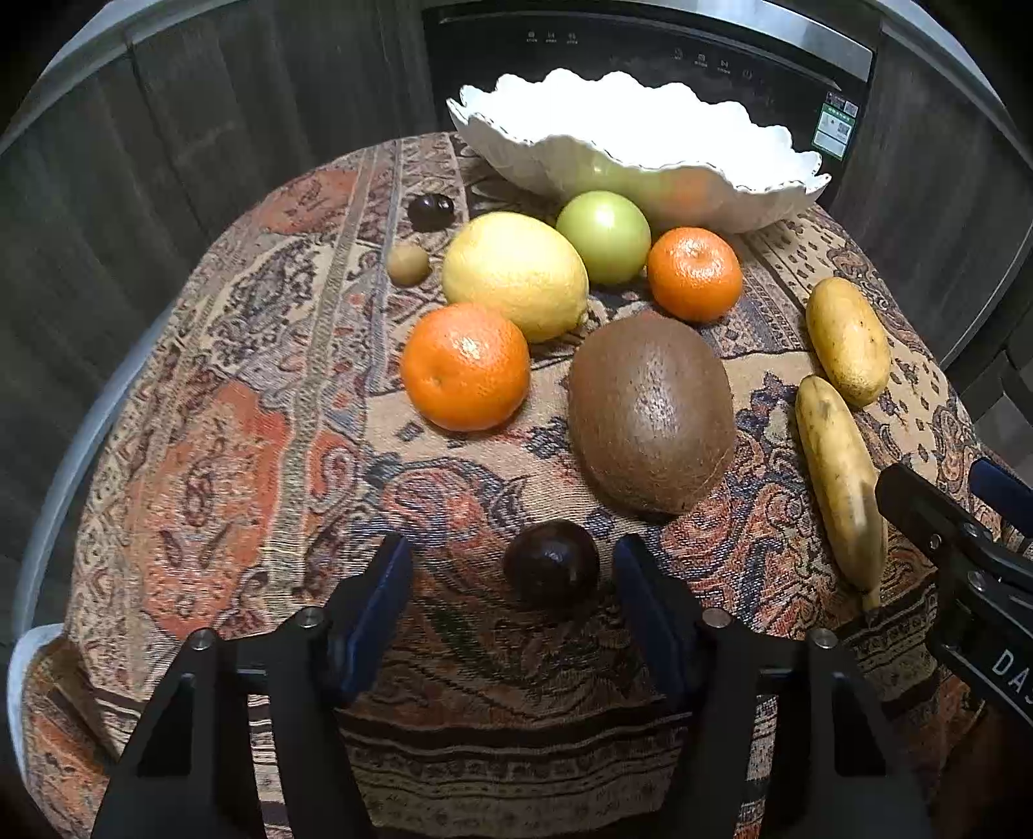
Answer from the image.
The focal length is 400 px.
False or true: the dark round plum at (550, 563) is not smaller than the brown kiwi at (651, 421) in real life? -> false
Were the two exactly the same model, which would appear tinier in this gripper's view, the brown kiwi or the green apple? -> the green apple
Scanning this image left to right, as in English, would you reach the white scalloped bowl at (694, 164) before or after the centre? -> after
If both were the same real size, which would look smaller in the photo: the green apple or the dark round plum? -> the green apple
